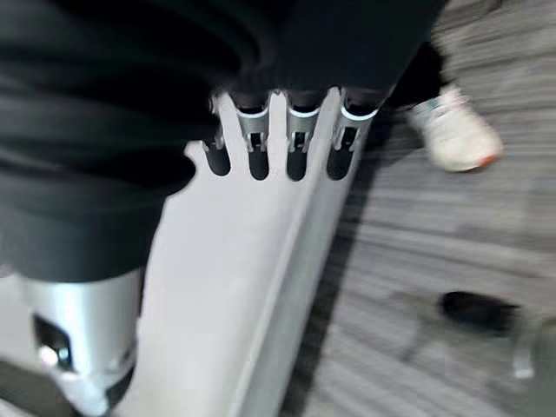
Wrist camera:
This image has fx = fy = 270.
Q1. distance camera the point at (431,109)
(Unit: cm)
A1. About 57.7 centimeters.

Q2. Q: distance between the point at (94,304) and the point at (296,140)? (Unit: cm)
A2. About 14.2 centimeters.

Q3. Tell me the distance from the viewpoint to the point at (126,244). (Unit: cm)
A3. About 6.7 centimeters.

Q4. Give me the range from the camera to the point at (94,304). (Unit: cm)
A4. About 6.7 centimeters.

